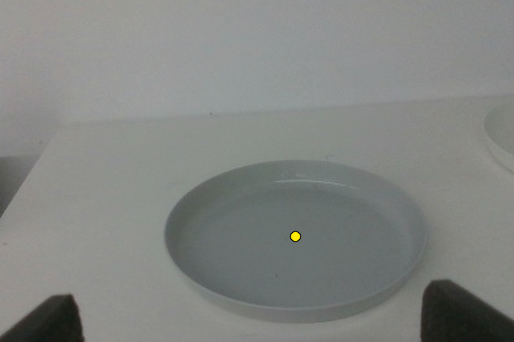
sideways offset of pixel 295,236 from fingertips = 4 centimetres right.
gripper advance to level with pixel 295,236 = 27 centimetres.
